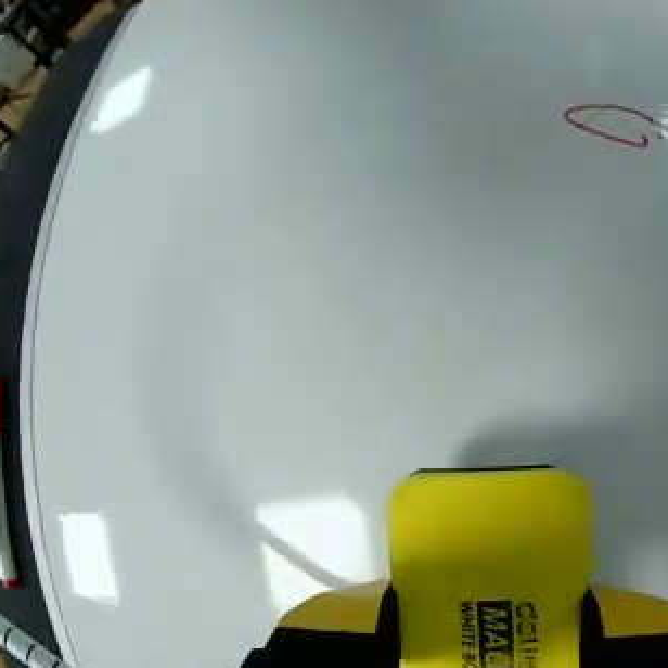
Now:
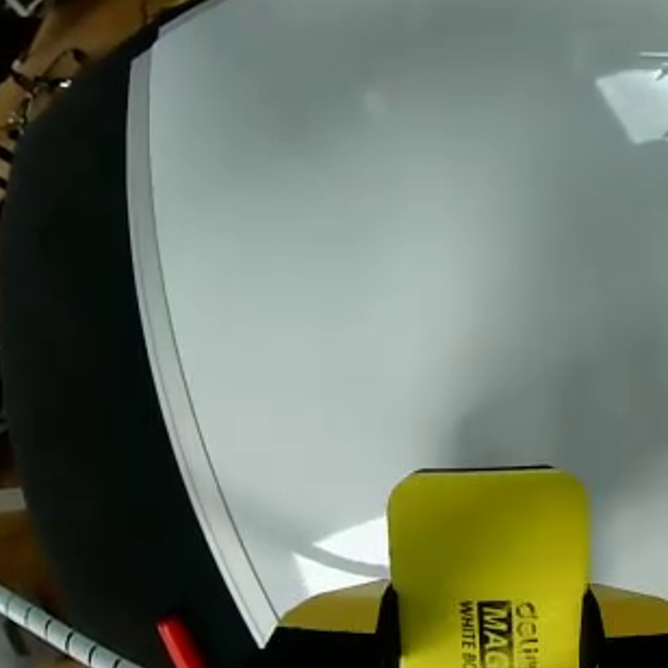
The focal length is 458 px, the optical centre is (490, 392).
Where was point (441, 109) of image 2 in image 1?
[245, 45]
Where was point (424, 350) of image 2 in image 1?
[149, 199]
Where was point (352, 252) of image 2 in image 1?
[150, 139]
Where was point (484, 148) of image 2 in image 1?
[251, 68]
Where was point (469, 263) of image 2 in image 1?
[197, 143]
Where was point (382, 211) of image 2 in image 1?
[176, 113]
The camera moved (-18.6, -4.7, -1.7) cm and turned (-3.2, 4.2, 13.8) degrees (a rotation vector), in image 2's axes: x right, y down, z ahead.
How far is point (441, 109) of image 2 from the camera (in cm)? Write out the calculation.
In image 1: (245, 45)
Lens distortion: too large to triangulate
Depth by eye ≈ 18.1 cm
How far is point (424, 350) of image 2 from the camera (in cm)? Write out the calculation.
In image 1: (149, 199)
Lens distortion: too large to triangulate
Depth by eye ≈ 17.4 cm
